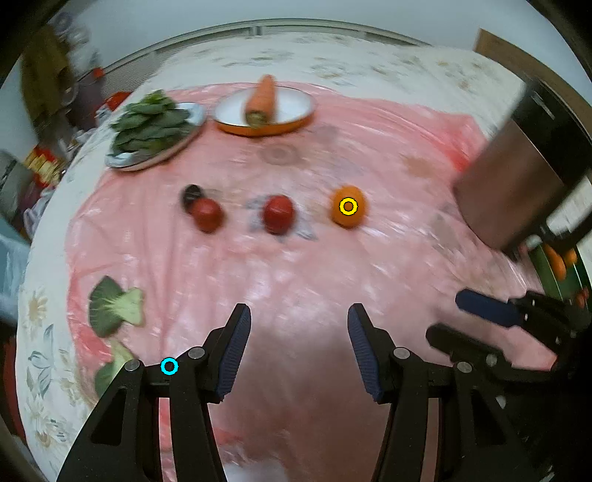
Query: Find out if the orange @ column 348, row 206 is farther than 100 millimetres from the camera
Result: Yes
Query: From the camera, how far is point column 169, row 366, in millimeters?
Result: 71 millimetres
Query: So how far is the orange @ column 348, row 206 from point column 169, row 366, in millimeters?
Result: 191 millimetres
